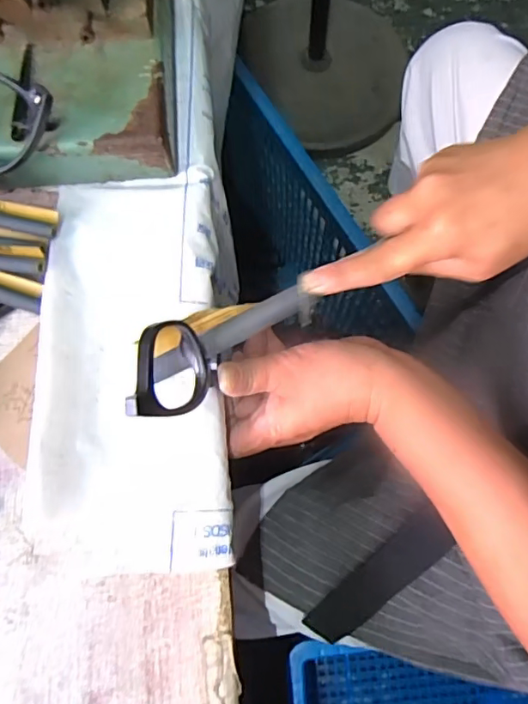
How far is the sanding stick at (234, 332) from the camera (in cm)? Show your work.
Endpoints: (154, 357), (316, 299)
True span ≈ 9.9 cm
Span in the image = √((316 - 154)² + (357 - 299)²) = 172 px
Focal length ≈ 520 px
Distance = focal length × true span / span in the image = 520 × 9.9 / 172 = 29.9 cm
